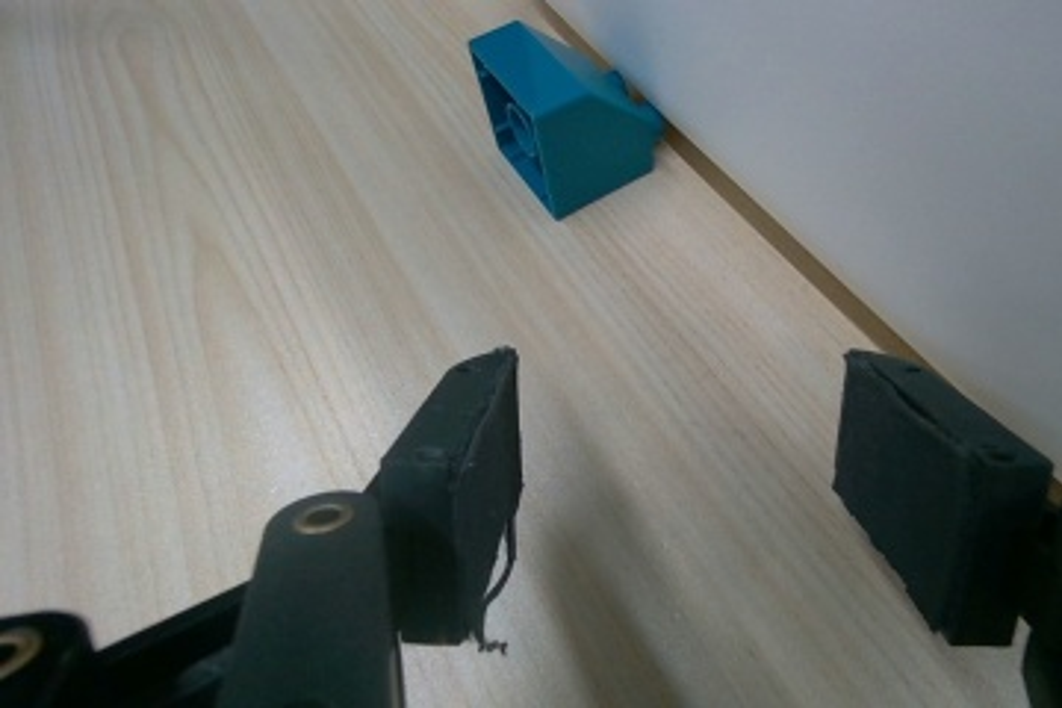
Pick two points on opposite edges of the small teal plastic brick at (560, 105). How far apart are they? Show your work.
Actual size ≈ 3.4 cm
Edge pixels: (498, 139), (618, 75)
Size in the image = √((618 - 498)² + (139 - 75)²) = 136 px
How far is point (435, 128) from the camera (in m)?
0.175
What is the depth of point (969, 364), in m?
0.104
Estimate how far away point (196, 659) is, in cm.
6.3
